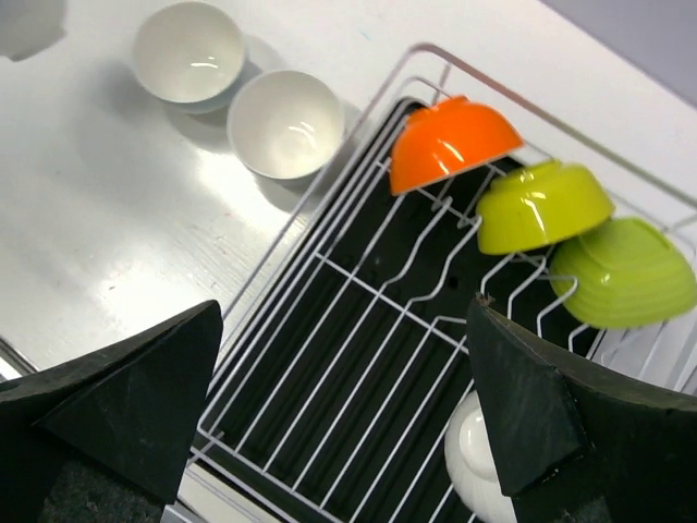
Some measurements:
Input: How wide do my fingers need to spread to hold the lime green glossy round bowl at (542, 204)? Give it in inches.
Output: about 3.6 inches
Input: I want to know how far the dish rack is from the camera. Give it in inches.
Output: about 15.5 inches
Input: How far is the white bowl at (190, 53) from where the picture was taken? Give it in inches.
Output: about 18.7 inches
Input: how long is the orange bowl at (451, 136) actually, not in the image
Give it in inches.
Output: about 3.6 inches
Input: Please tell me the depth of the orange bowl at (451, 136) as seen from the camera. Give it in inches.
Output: about 12.7 inches
